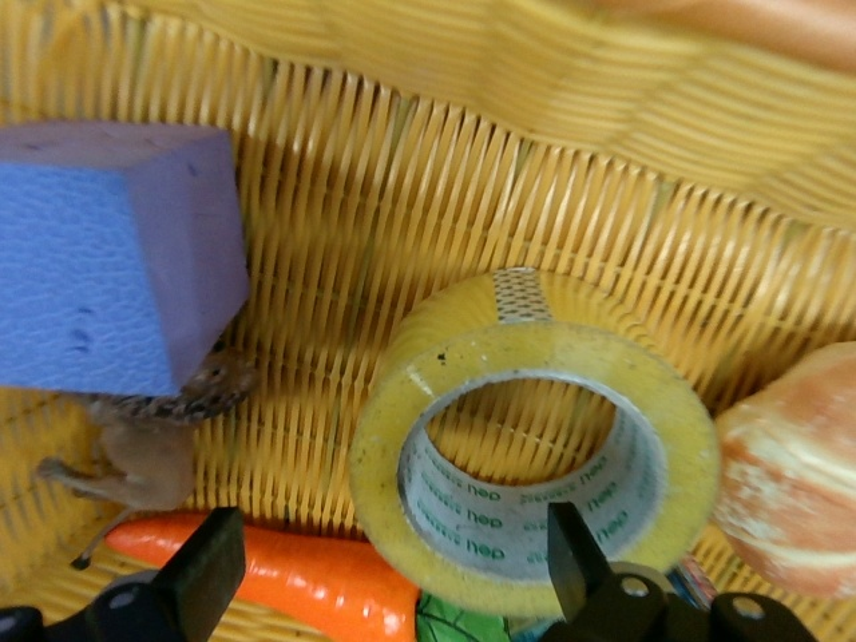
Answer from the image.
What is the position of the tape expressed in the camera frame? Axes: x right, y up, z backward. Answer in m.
(0.012, -0.076, -0.186)
